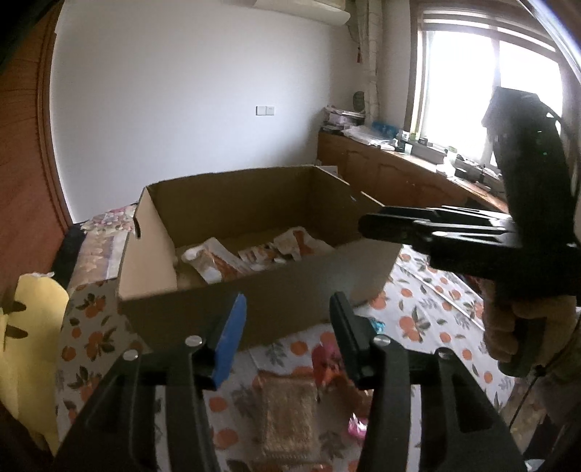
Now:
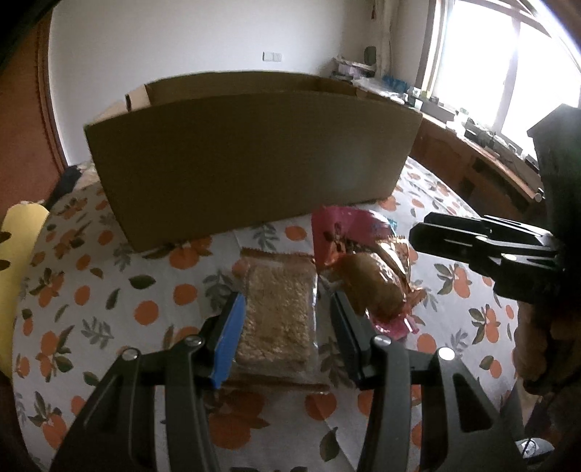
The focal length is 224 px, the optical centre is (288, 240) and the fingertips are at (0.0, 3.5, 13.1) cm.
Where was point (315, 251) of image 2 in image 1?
[314, 369]
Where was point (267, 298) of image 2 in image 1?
[281, 409]
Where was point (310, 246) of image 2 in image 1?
[310, 360]
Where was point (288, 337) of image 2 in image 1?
[298, 435]
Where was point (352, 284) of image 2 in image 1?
[344, 391]
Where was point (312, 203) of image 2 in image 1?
[312, 316]
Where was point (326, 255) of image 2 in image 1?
[323, 377]
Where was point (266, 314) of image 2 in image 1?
[281, 420]
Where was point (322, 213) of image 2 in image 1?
[320, 347]
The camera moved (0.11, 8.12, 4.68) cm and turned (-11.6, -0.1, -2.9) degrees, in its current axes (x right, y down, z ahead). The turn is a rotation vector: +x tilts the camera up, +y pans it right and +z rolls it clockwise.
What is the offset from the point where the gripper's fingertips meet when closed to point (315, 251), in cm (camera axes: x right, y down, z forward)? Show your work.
In image 1: (314, 369)
Lens distortion: too large to triangulate
Depth ≈ 15.9 cm
Right of the camera = (x − centre x) × depth ÷ focal length = (315 − 288) × 15.9 ÷ 224 = 1.9 cm
Down from the camera = (y − centre y) × depth ÷ focal length = (251 − 240) × 15.9 ÷ 224 = 0.8 cm
Offset = (right, down, depth) − fingertips = (1.9, 0.8, 15.9) − (0.0, 3.5, 13.1) = (1.9, -2.7, 2.8) cm
Between the fingers? no
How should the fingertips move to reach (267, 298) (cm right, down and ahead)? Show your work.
In image 1: (281, 409)
Lens distortion: too large to triangulate
Depth ≈ 13.8 cm
Right of the camera ≈ -1.4 cm
Down from the camera ≈ 3.7 cm
Offset = (right, down, depth) − fingertips = (-1.4, 3.7, 13.8) − (0.0, 3.5, 13.1) = (-1.4, 0.2, 0.7) cm
Between the fingers? maybe
